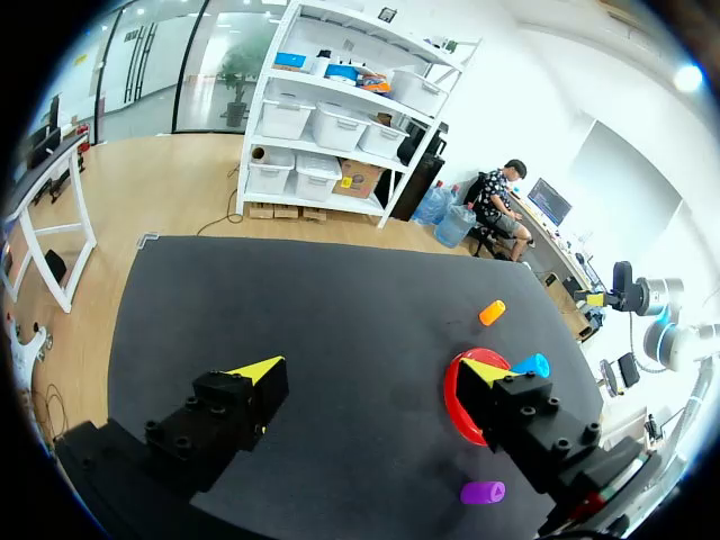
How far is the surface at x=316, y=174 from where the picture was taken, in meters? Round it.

1.3 meters

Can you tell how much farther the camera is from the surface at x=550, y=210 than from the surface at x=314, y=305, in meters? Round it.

1.7 meters

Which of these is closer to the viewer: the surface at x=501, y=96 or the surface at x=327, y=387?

the surface at x=327, y=387

